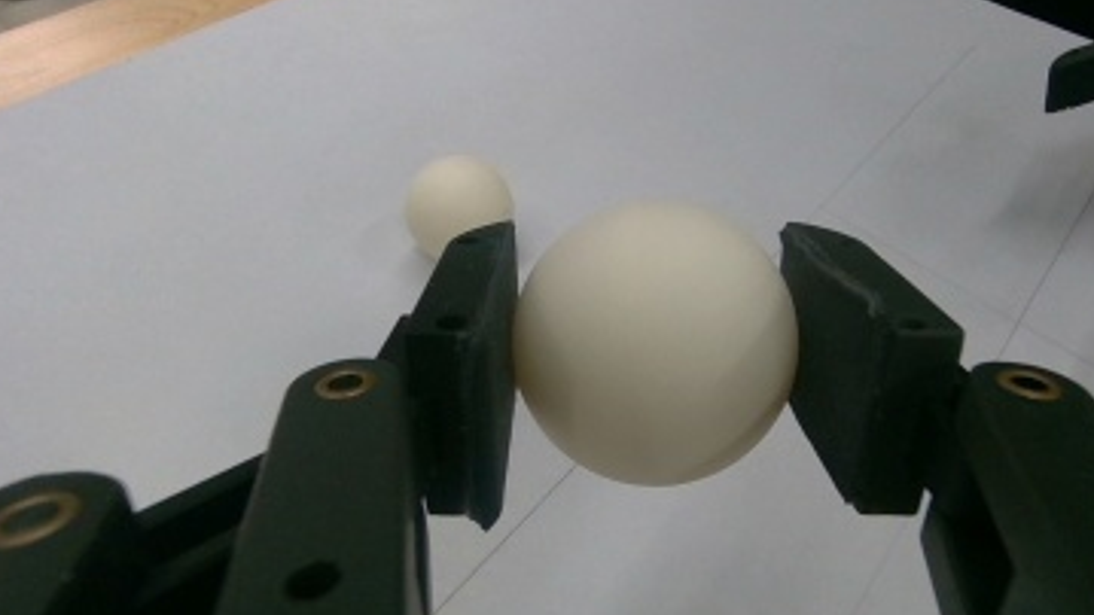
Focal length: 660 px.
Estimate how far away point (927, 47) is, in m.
0.385
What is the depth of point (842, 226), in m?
0.289
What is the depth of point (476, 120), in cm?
31.1
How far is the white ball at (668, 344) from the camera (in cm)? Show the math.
Physical size ≈ 4.3 cm
Opposite edges: (516, 344), (796, 344)
Size in pixels = 796 - 516 = 280 px
Distance = focal length × physical size / size in pixels = 660 × 4.3 / 280 = 10.1 cm
